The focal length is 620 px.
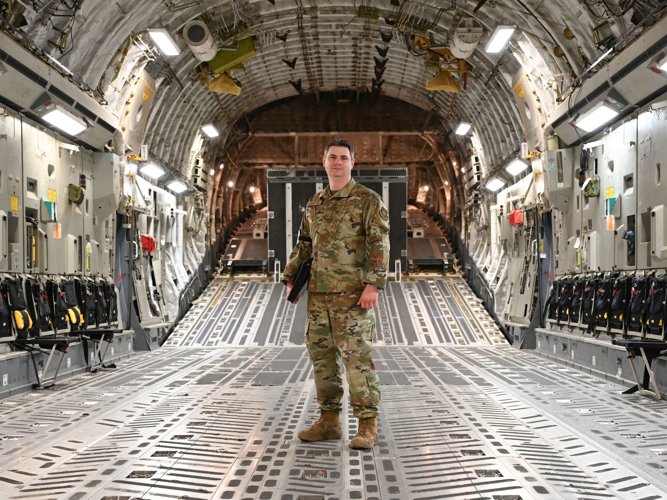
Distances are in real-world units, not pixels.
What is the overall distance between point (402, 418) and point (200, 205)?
12466mm

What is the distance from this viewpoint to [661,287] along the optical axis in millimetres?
6696

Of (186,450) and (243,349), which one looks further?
(243,349)

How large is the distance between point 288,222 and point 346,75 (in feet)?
14.7

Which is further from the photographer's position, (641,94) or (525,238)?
(525,238)

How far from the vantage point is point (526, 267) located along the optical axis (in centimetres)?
1224

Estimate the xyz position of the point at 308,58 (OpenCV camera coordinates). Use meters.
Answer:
(-0.64, -4.90, 15.86)

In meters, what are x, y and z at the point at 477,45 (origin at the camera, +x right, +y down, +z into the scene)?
(2.72, -3.88, 11.75)

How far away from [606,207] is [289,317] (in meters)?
7.71

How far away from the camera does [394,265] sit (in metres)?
17.1

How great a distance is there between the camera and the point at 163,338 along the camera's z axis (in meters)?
13.0

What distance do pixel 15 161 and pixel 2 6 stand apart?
1.84 m

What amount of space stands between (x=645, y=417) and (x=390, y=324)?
8.48 metres

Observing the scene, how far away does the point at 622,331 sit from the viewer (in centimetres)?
766

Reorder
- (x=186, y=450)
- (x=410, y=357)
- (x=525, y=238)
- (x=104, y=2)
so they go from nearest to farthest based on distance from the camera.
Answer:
(x=186, y=450) < (x=104, y=2) < (x=410, y=357) < (x=525, y=238)

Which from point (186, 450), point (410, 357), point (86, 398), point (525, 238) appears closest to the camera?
point (186, 450)

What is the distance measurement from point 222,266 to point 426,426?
13581mm

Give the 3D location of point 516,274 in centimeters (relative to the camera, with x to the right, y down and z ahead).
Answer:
(379, 50, 1280)

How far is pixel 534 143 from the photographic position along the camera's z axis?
11.1m

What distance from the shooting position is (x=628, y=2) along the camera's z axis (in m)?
7.13

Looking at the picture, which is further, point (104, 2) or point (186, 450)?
point (104, 2)

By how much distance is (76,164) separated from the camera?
9.84 metres

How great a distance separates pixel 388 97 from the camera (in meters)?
19.7
